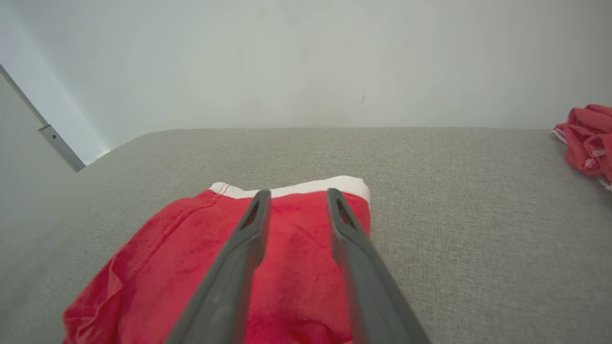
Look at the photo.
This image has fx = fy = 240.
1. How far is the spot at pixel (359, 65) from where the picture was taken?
46.1 cm.
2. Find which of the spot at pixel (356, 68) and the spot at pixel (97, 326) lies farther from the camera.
The spot at pixel (356, 68).
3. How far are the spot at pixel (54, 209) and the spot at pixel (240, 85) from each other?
44.1 cm.
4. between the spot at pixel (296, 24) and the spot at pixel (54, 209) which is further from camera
The spot at pixel (296, 24).
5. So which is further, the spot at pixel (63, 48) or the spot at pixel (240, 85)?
The spot at pixel (63, 48).
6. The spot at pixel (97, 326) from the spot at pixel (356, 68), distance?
51.6 cm.
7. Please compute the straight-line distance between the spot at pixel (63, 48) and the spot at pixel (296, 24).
84.3 cm.
